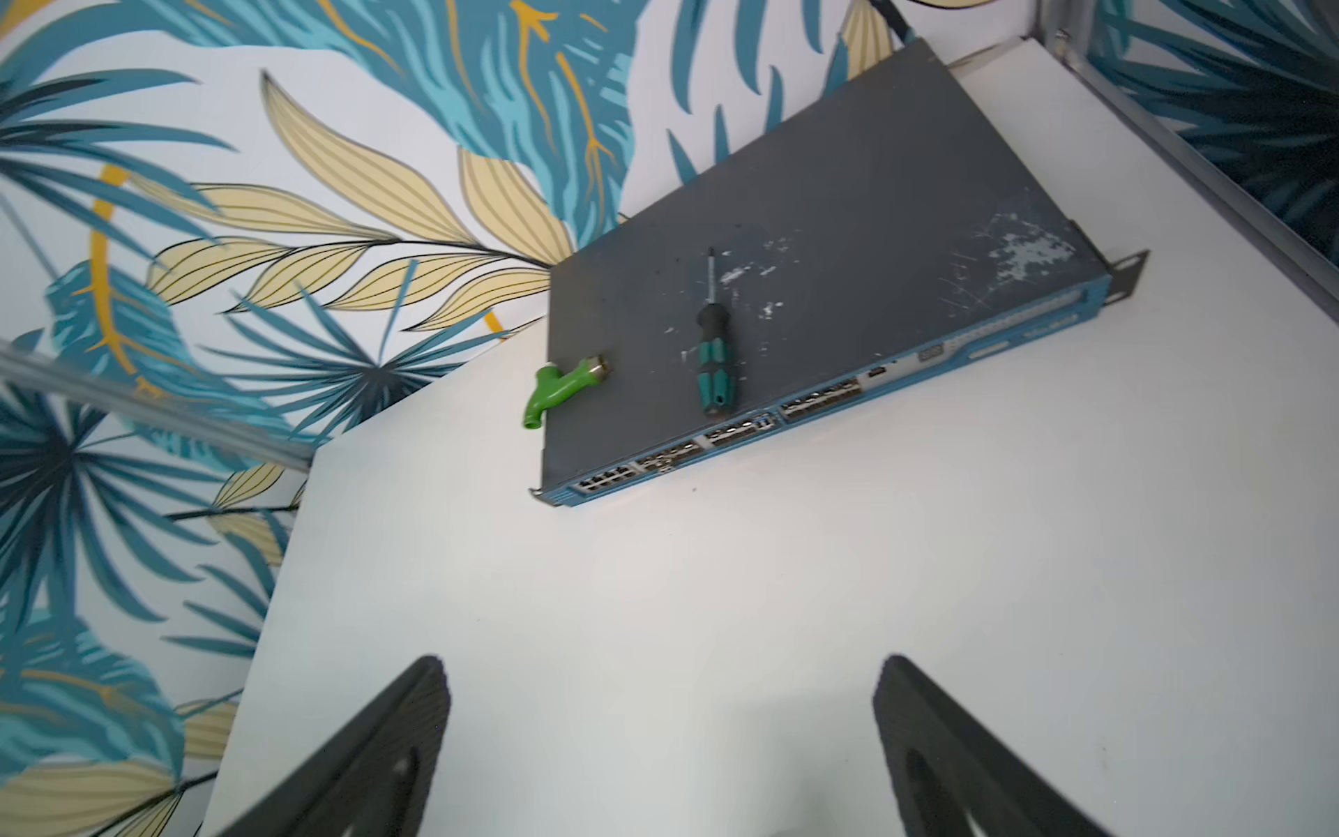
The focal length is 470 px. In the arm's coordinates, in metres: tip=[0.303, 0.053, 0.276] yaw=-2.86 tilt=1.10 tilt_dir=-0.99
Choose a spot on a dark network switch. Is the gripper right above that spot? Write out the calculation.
Dark network switch: at (834, 290)
Going straight down, the gripper lands at: (875, 711)
Offset right in the image ≈ 0.037 m, ignoring height (the point only appears left of the landing spot because of the viewpoint)
Offset up in the image ≈ 0.264 m
Image right, in the arm's axes = (cos(yaw), sin(yaw)) = (cos(-2.86), sin(-2.86)) = (-0.961, -0.278)
Image up, in the arm's axes = (-sin(yaw), cos(yaw)) = (0.278, -0.961)
Move = offset right × image right + offset up × image up = 0.037 × (-0.961, -0.278) + 0.264 × (0.278, -0.961) = (0.038, -0.264) m
New position = tip + move = (0.303, 0.053) + (0.038, -0.264) = (0.341, -0.211) m
Distance to move = √(0.038² + (-0.264)²) = 0.267 m
Lined up (within 0.02 m)? 0.267 ≥ 0.02, so no
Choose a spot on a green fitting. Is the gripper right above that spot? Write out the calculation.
Green fitting: at (562, 384)
Going straight down, the gripper lands at: (875, 711)
Offset right in the image ≈ -0.221 m
Offset up in the image ≈ 0.259 m
Image right, in the arm's axes = (cos(yaw), sin(yaw)) = (cos(-2.86), sin(-2.86)) = (-0.961, -0.278)
Image up, in the arm's axes = (-sin(yaw), cos(yaw)) = (0.278, -0.961)
Move = offset right × image right + offset up × image up = -0.221 × (-0.961, -0.278) + 0.259 × (0.278, -0.961) = (0.284, -0.187) m
New position = tip + move = (0.303, 0.053) + (0.284, -0.187) = (0.587, -0.134) m
Distance to move = √(0.284² + (-0.187)²) = 0.340 m
Lined up (within 0.02 m)? 0.340 ≥ 0.02, so no
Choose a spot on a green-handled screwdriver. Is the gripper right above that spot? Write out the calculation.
Green-handled screwdriver: at (713, 363)
Going straight down, the gripper lands at: (875, 711)
Offset right in the image ≈ -0.057 m
Offset up in the image ≈ 0.215 m
Image right, in the arm's axes = (cos(yaw), sin(yaw)) = (cos(-2.86), sin(-2.86)) = (-0.961, -0.278)
Image up, in the arm's axes = (-sin(yaw), cos(yaw)) = (0.278, -0.961)
Move = offset right × image right + offset up × image up = -0.057 × (-0.961, -0.278) + 0.215 × (0.278, -0.961) = (0.115, -0.191) m
New position = tip + move = (0.303, 0.053) + (0.115, -0.191) = (0.418, -0.138) m
Distance to move = √(0.115² + (-0.191)²) = 0.223 m
Lined up (within 0.02 m)? 0.223 ≥ 0.02, so no
